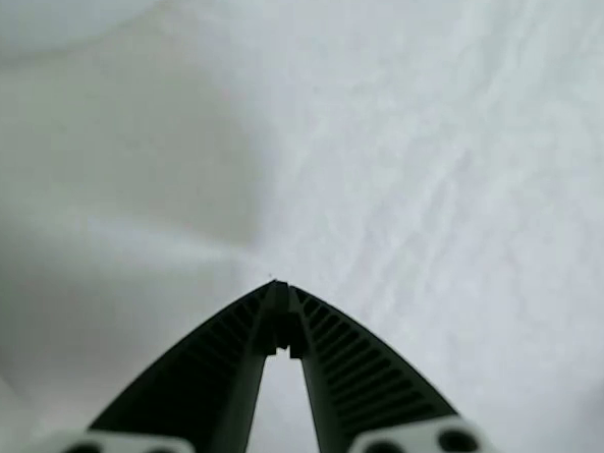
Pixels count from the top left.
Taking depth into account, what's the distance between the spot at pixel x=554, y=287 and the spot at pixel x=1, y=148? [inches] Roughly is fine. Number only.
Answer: 6
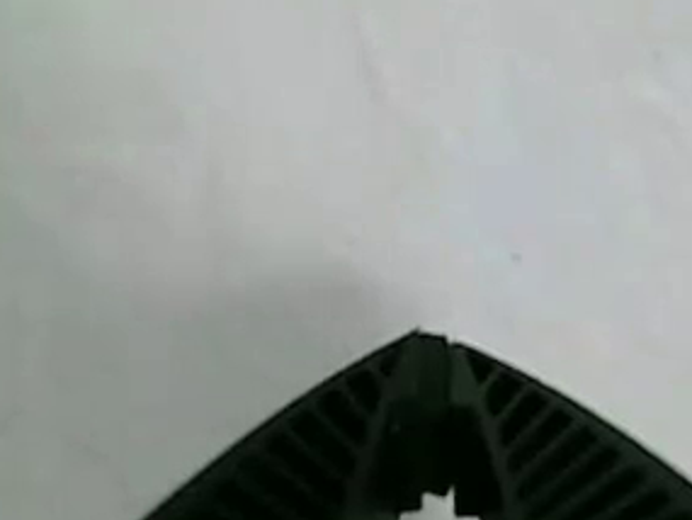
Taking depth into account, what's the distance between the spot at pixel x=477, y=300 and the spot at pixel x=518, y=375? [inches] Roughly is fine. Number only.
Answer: 1
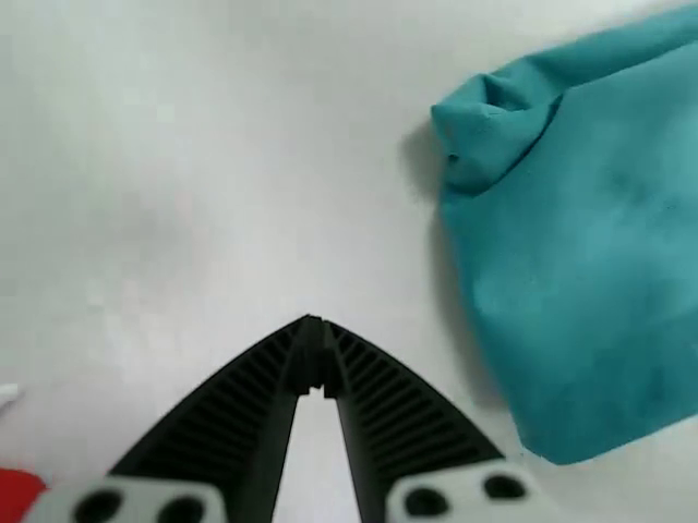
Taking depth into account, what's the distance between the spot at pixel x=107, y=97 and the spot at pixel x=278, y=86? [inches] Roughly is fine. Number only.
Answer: 3
